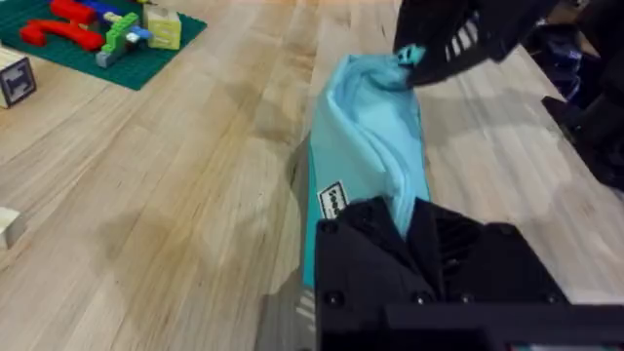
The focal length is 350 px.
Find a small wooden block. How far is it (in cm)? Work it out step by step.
Pixel: (18, 78)
Edge pixels: (18, 52), (18, 101)
Size in pixels = 101 − 52 = 49 px
Physical size ≈ 3.5 cm
Distance from the camera = focal length × physical size ÷ size in pixels = 350 × 3.5 ÷ 49 = 25.0 cm
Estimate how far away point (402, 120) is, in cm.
22.9
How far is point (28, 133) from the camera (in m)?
0.244
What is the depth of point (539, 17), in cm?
21.1
